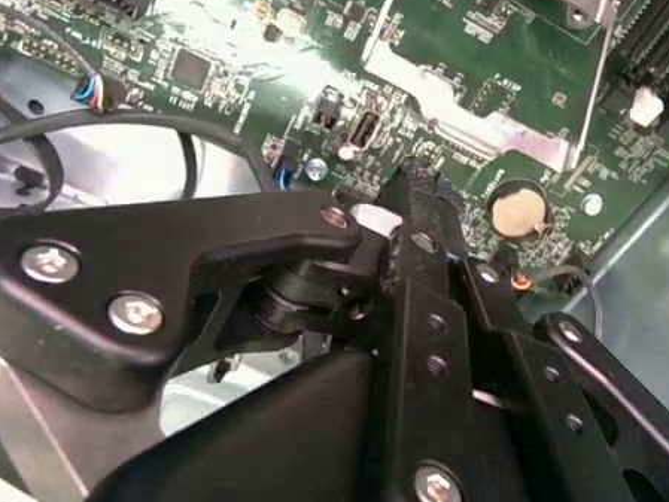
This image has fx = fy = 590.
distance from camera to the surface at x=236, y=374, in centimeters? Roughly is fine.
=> Roughly 16 centimeters from the viewpoint.
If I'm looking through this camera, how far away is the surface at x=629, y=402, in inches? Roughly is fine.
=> 4 inches.
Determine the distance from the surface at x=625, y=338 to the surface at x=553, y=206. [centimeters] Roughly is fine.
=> That's roughly 6 centimeters.
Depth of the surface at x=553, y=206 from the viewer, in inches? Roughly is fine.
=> I'd estimate 8 inches.
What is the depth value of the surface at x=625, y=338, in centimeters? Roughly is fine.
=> Maybe 22 centimeters.
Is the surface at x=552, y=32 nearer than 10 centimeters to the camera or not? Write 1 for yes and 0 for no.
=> 0
